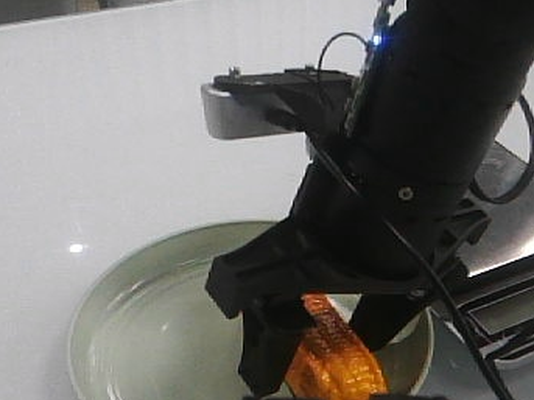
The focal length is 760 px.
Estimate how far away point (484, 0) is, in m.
0.261
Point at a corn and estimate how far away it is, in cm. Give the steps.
Location: (335, 371)
Endpoints: (295, 392), (359, 341)
Size in pixels = √((359 - 295)² + (392 - 341)²) = 82 px
Actual size ≈ 4.2 cm
Depth = focal length × actual size / size in pixels = 760 × 4.2 / 82 = 38.9 cm
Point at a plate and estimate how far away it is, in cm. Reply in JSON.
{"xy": [151, 347], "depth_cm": 42.9}
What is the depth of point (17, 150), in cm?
61.4
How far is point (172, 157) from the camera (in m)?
0.614
